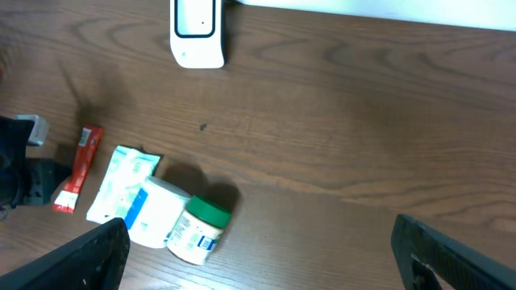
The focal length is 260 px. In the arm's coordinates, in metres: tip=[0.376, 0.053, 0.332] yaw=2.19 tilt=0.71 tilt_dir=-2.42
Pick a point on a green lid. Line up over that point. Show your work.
Green lid: pixel (201, 208)
Spot straight below the gripper: (274, 224)
Error right in the picture ≈ -0.103 m
Error up in the picture ≈ 0.022 m
Picture right, in the arm's axes = (cos(yaw), sin(yaw)) = (cos(2.19), sin(2.19)) = (-0.580, 0.814)
Picture up, in the arm's axes = (-sin(yaw), cos(yaw)) = (-0.814, -0.580)
Move = error right * picture right + error up * picture up = -0.103 * (-0.580, 0.814) + 0.022 * (-0.814, -0.580) = (0.042, -0.097) m
Goal = tip + move = (0.376, 0.053) + (0.042, -0.097) = (0.418, -0.044) m
Length of the move = sqrt(0.042^2 + (-0.097)^2) = 0.106 m
Lined up to begin with (within 0.02 m)? 0.106 >= 0.02, so no
